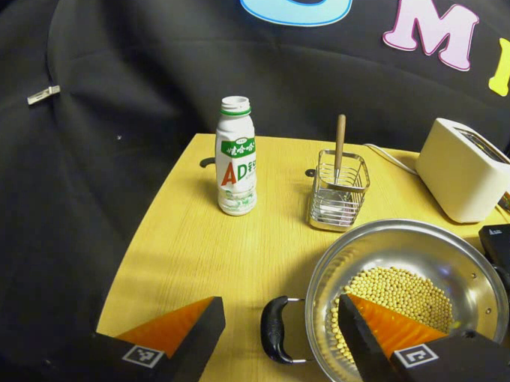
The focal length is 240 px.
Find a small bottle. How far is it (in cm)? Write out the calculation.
Location: (236, 177)
Endpoints: (215, 156), (255, 155)
Size in pixels = sqrt((255 - 215)^2 + (156 - 155)^2) = 40 px
Real size ≈ 5.4 cm
Depth = focal length * real size / size in pixels = 240 * 5.4 / 40 = 32.4 cm
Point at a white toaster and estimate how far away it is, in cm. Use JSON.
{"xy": [466, 170], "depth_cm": 36.2}
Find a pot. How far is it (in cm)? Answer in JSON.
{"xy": [412, 245], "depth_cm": 29.5}
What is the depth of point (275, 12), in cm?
42.4
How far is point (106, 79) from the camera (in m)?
0.451
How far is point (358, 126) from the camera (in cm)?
65.4
